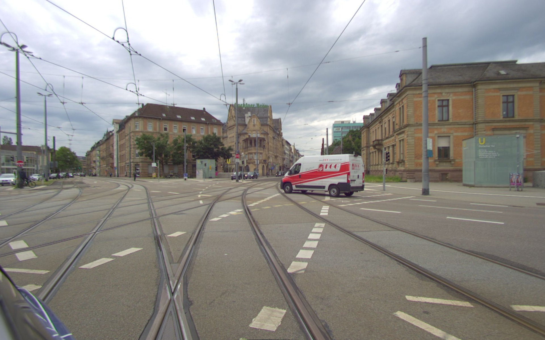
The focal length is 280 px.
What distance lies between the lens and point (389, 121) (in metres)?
45.5

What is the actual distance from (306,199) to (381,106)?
4265 cm

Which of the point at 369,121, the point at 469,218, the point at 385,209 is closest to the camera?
the point at 469,218

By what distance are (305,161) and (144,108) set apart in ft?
223

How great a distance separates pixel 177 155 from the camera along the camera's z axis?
71047 mm

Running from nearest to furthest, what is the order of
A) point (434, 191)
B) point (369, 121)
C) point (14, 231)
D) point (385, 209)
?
point (14, 231)
point (385, 209)
point (434, 191)
point (369, 121)

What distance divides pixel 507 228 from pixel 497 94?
31311mm

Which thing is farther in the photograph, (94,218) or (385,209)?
(385,209)

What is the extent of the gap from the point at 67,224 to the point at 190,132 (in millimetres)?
65051

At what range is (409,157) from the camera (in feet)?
107

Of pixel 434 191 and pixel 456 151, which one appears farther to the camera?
pixel 456 151

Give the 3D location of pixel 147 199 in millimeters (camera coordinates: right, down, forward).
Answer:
(-6318, 1527, 14768)

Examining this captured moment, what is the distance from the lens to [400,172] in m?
36.3

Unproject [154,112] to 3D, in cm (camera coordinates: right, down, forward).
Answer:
(-3002, -1441, 7467)

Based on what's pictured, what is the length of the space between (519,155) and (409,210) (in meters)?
16.1

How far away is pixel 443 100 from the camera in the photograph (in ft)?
106

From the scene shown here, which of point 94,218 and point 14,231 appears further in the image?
point 94,218

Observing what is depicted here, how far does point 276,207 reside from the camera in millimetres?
10690

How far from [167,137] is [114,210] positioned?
55863mm

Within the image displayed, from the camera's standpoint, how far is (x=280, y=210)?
10253mm

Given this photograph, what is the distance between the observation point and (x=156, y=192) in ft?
63.0

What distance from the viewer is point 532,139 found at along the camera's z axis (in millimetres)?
29902

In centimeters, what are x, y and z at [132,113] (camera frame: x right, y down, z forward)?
(-3489, -1384, 7260)
